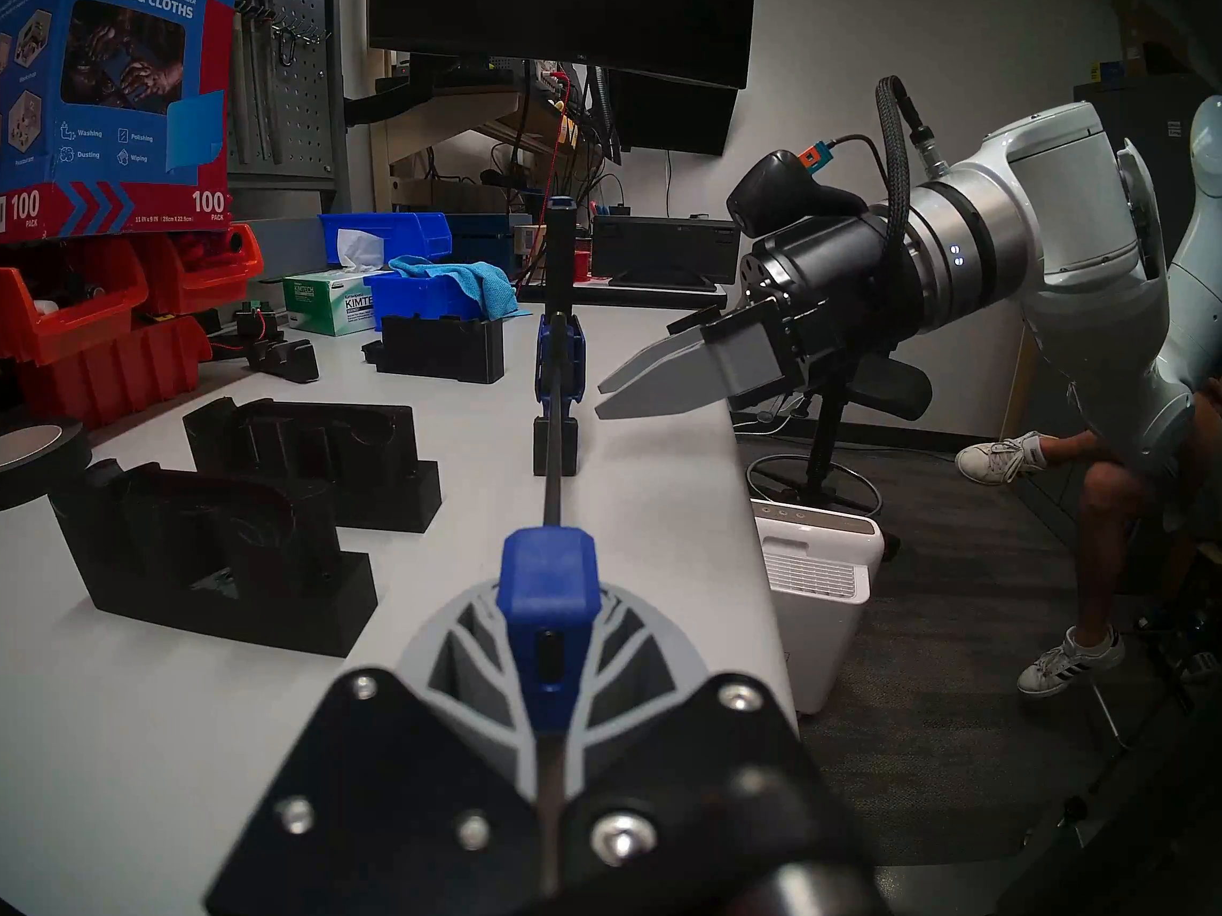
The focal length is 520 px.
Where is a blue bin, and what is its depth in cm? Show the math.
Location: (396, 295)
Edges: (373, 302), (463, 292)
Apparent size = sqrt((463 - 373)**2 + (302 - 292)**2) = 91 px
Real size ~ 12.4 cm
Depth = focal length * real size / apparent size = 520 * 12.4 / 91 = 70.9 cm
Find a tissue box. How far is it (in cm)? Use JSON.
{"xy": [325, 302], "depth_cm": 67.8}
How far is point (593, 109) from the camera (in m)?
1.478
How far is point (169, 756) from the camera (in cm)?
14.2
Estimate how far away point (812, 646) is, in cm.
101.4
